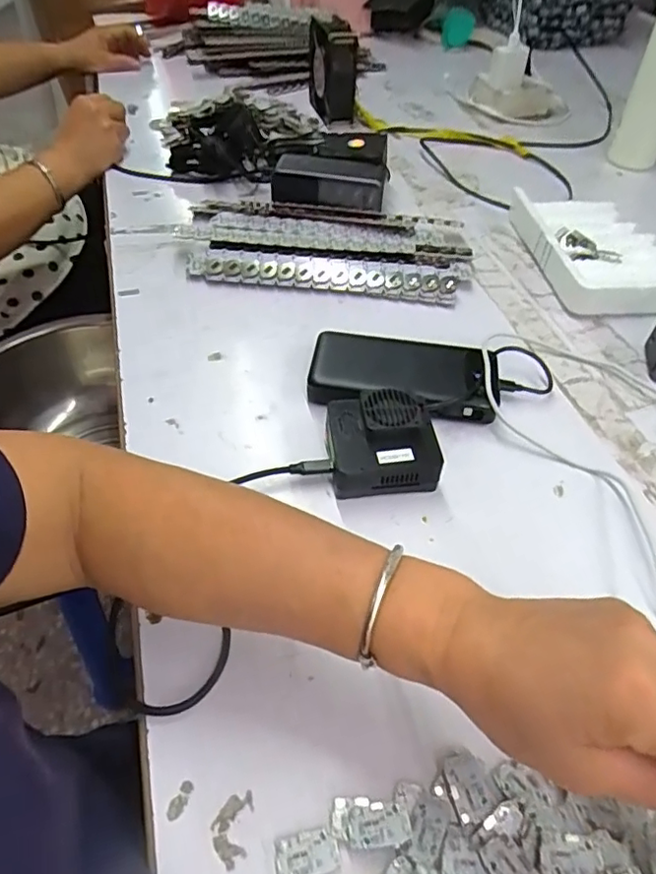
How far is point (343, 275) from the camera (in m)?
0.579
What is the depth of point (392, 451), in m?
0.408
